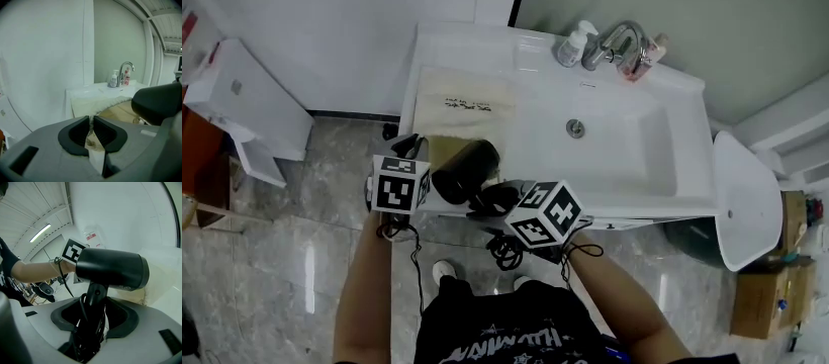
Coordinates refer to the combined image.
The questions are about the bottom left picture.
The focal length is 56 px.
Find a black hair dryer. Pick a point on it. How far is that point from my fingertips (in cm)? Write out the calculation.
Where the fingertips would meet: pixel (90, 295), depth ≈ 10.7 cm
Black hair dryer: pixel (112, 269), depth ≈ 8.7 cm
Forward = object depth - fingertip depth = 8.7 - 10.7 = -2.0 cm
Right of the fingertips ≈ 3.6 cm
Down from the fingertips ≈ -5.3 cm
Straight-line distance = √(forward² + right² + down²) = √((-2.0)² + 3.6² + (-5.3)²) = 6.7 cm
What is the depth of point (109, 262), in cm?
9.0
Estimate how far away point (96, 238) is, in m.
1.052
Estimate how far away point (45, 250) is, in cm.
325.4
